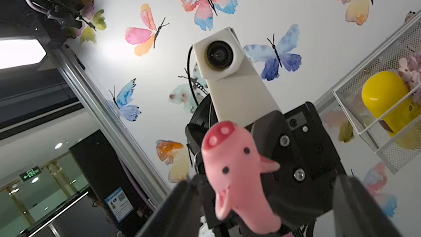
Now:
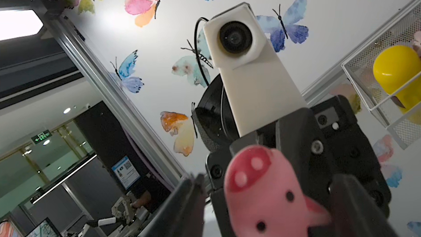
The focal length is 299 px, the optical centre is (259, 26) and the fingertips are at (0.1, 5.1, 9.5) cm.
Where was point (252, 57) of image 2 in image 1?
[233, 70]
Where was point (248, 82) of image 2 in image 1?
[230, 92]
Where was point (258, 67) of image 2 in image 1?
[239, 80]
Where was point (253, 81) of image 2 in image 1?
[234, 91]
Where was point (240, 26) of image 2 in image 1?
[223, 45]
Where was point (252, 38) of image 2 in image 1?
[233, 54]
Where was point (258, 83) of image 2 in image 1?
[239, 93]
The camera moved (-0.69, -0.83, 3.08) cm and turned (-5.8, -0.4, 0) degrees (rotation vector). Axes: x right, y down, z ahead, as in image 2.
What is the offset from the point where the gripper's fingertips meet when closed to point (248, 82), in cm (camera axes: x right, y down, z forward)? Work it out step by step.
Same point in image 1: (230, 92)
Lens distortion: small, but non-square pixels can throw off triangulation
Estimated depth ~ 17.3 cm
Right of the camera ~ -0.6 cm
Down from the camera ~ 3.0 cm
From the fingertips = (right, down, depth) - fingertips = (-0.6, 3.0, 17.3) - (0.1, 5.1, 9.5) = (-0.7, -2.1, 7.8) cm
Is that point where the fingertips would close? no
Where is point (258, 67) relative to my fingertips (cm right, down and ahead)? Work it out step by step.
Same point in image 1: (239, 80)
Lens distortion: small, but non-square pixels can throw off triangulation
Estimated depth ~ 17.5 cm
Right of the camera ~ 0.0 cm
Down from the camera ~ 2.2 cm
From the fingertips = (right, down, depth) - fingertips = (0.0, 2.2, 17.5) - (0.1, 5.1, 9.5) = (-0.1, -2.9, 8.0) cm
Is that point where the fingertips would close? no
